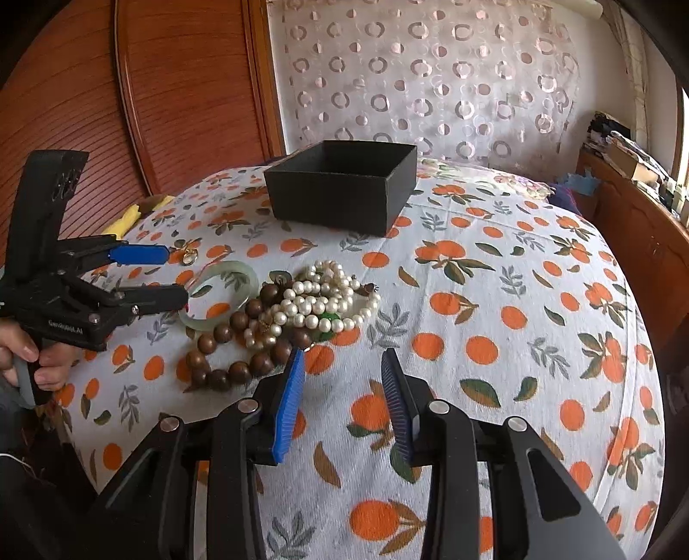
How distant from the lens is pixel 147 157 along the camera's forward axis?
643 mm

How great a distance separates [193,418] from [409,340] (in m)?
0.138

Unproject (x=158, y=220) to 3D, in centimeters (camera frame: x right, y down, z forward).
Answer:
(-29.2, -11.1, 33.5)

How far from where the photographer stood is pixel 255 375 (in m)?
0.142

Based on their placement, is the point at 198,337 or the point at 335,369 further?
the point at 198,337

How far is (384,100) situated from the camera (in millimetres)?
1607

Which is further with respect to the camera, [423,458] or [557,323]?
[557,323]

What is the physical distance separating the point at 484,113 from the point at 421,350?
2.041 metres

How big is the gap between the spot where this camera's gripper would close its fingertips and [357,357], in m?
0.021

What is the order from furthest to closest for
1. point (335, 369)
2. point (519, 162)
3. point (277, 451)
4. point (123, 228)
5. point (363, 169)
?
point (519, 162), point (123, 228), point (363, 169), point (335, 369), point (277, 451)

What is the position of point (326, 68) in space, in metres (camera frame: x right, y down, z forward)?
(-0.134, -1.745, 1.541)

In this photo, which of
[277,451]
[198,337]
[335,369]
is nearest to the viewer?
[277,451]

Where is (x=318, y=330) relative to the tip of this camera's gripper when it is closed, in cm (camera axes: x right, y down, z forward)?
(-1.6, -1.3, 2.7)

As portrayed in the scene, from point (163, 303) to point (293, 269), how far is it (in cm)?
10.5

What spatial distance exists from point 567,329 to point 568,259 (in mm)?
100

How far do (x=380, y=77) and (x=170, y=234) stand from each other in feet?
6.504

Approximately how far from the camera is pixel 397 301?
17.7cm

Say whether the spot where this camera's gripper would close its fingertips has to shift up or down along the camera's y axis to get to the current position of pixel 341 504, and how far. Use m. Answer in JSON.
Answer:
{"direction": "down", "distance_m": 0.060}

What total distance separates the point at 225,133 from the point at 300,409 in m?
1.236

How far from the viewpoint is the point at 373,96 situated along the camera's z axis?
1611 millimetres

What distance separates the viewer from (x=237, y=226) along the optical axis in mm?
276

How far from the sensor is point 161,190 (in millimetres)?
751

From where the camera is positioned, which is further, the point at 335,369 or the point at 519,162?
the point at 519,162

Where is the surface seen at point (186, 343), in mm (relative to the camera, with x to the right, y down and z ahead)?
(-112, 38, 164)

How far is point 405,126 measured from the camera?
170.7cm

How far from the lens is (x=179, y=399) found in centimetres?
13.2

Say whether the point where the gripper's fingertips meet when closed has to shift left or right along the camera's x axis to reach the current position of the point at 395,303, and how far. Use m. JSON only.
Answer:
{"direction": "right", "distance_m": 0.034}
